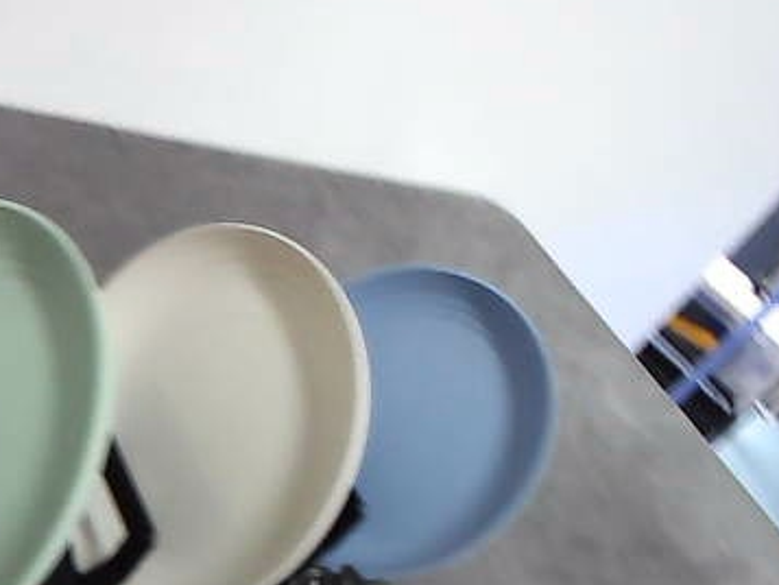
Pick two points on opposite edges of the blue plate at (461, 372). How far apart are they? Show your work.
True size ≈ 18.1 cm
Opposite edges: (430, 568), (459, 273)
Size in pixels = √((459 - 430)² + (568 - 273)²) = 296 px
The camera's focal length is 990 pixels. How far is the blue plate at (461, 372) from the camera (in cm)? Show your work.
Depth = focal length · true size / size in pixels = 990 · 18.1 / 296 = 60.5 cm
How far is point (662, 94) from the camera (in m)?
1.235
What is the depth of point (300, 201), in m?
0.956
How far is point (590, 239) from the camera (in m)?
1.412
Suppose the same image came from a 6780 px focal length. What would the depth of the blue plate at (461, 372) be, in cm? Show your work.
Depth = focal length · true size / size in pixels = 6780 · 18.1 / 296 = 414.6 cm
